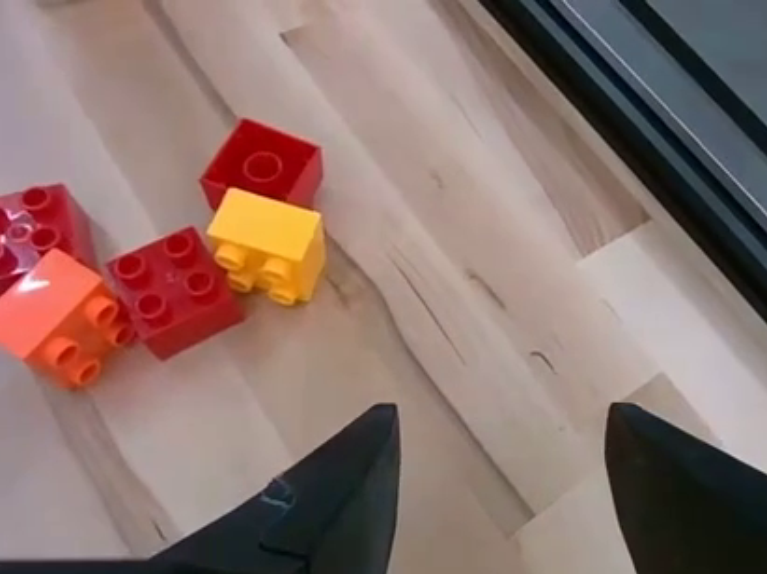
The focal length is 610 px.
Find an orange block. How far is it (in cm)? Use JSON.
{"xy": [58, 323], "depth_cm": 17.5}
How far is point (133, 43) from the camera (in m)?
0.259
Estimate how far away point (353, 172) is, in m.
0.248
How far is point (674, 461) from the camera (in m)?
0.081
